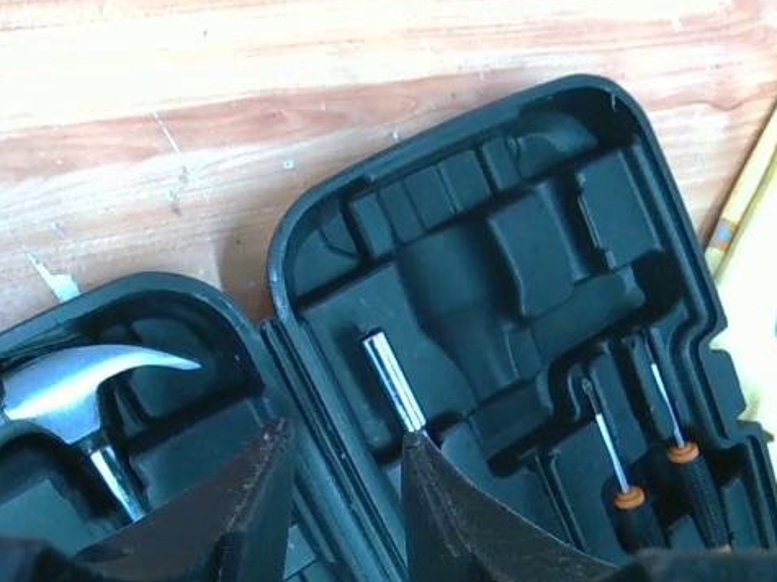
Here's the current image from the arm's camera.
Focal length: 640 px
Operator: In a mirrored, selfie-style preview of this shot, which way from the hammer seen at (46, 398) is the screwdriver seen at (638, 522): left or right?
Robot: Left.
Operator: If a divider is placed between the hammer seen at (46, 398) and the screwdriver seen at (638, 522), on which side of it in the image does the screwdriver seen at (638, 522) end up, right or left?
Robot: Right.
